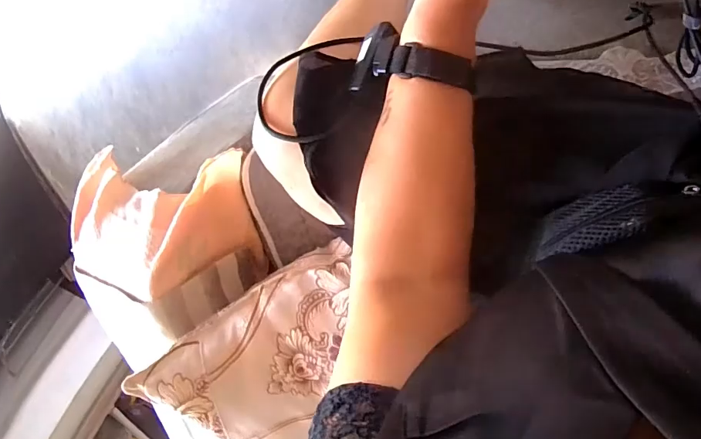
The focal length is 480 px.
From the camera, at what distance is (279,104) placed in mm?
390

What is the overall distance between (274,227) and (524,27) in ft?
1.694

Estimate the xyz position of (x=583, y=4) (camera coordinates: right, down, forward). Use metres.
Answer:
(0.357, -0.342, 0.630)

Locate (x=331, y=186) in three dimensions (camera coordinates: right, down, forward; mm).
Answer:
(-16, -27, 391)

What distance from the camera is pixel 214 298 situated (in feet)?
1.943

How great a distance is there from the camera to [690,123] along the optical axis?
0.972ft

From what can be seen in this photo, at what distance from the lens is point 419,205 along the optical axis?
13.18 inches

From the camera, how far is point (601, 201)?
0.985 ft

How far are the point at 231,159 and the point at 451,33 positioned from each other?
324 millimetres

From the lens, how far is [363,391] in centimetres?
25.8

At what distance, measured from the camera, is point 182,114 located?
124.5 cm

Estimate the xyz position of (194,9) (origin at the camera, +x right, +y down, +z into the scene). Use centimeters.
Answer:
(-40.3, -46.1, 101.6)

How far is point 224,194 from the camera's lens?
0.559 metres

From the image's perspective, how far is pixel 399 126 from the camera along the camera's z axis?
0.348 meters
